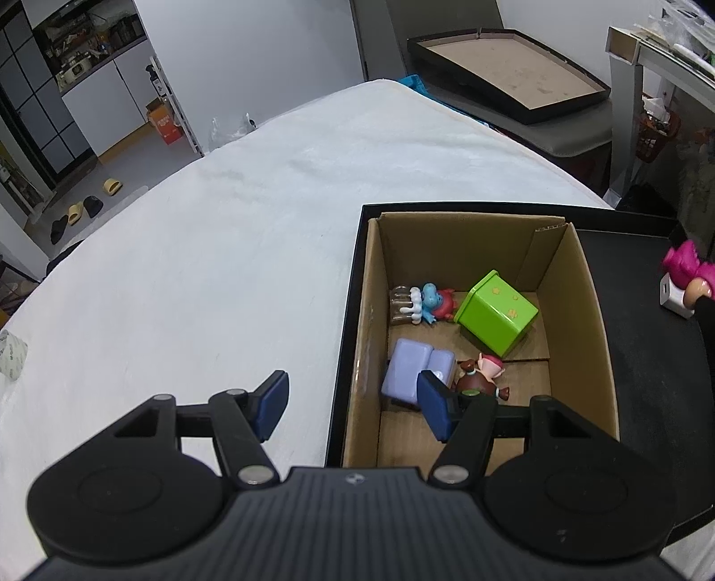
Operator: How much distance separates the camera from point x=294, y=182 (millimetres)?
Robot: 420 millimetres.
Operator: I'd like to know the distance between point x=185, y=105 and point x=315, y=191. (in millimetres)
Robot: 1136 millimetres.
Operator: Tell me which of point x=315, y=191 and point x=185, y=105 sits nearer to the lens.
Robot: Point x=315, y=191.
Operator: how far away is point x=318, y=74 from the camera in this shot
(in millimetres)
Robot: 1255 millimetres.
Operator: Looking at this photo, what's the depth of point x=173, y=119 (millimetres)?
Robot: 1502 millimetres.
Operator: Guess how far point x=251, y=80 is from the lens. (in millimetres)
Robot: 1134 millimetres.
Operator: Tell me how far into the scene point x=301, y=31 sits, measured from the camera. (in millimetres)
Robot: 1067 millimetres.
